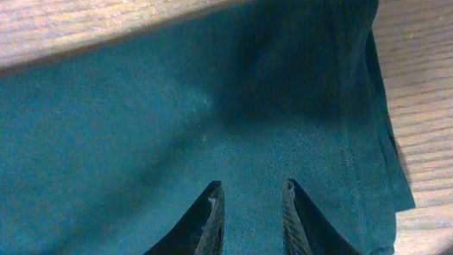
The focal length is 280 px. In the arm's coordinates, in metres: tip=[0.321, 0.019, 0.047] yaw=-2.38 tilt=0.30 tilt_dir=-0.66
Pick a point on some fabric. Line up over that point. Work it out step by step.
Fabric: at (235, 99)
Going straight down, the gripper lands at: (258, 149)
Gap right in the picture ≈ -0.013 m
Gap up in the picture ≈ 0.027 m
Picture right, in the arm's axes = (cos(yaw), sin(yaw)) = (cos(-2.38), sin(-2.38)) = (-0.724, -0.690)
Picture up, in the arm's axes = (-sin(yaw), cos(yaw)) = (0.690, -0.724)
Move = gap right × picture right + gap up × picture up = -0.013 × (-0.724, -0.690) + 0.027 × (0.690, -0.724) = (0.028, -0.011) m
Target = tip + move = (0.321, 0.019) + (0.028, -0.011) = (0.349, 0.008) m
Length of the move = √(0.028² + (-0.011)²) = 0.030 m
Lined up to begin with (within 0.02 m)? 0.030 ≥ 0.02, so no
